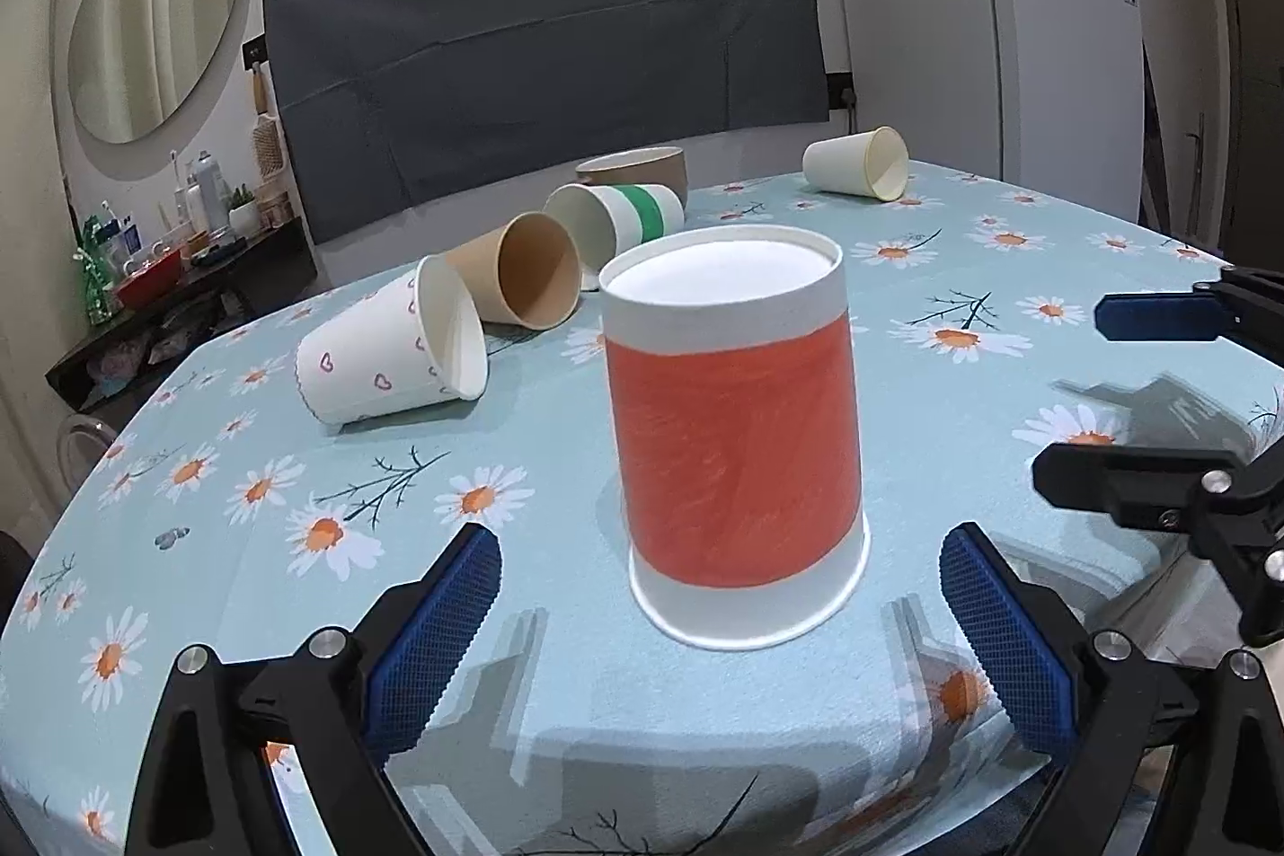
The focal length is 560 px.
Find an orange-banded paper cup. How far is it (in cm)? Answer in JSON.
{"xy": [726, 326], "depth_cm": 9.8}
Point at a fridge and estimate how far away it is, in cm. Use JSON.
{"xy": [990, 5], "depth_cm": 68.5}
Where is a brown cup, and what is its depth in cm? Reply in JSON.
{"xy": [521, 269], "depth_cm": 35.3}
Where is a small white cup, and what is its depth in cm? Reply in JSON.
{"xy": [865, 163], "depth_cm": 47.5}
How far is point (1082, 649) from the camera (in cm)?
6.4
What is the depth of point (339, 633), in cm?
6.5
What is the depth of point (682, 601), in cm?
13.0
